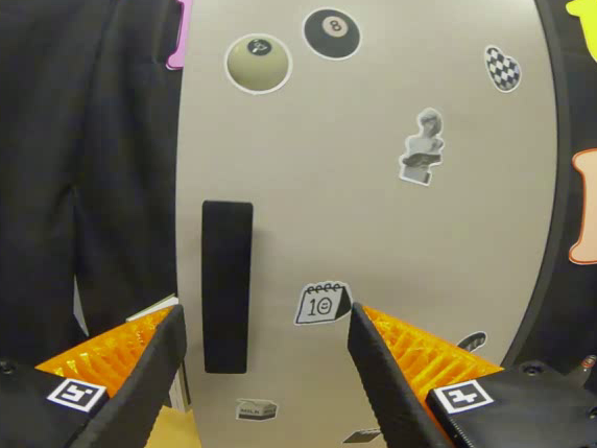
please estimate depth for the spot at <79, 337>
Report lengths in m.

Around 0.802 meters.

What is the direct line distance between the spot at <73, 258> and the spot at <120, 161> in m?

Around 0.340 meters.

Along the viewing direction, how far away is the spot at <120, 161> in m?

Around 0.743 meters.

What's the range from the camera to the spot at <73, 258> in m?

Around 0.781 meters.

More than 0.28 meters between the camera and the spot at <5, 171>?

Yep.

Is the camera more than 1.4 meters away from the spot at <45, 281>?

Nope.

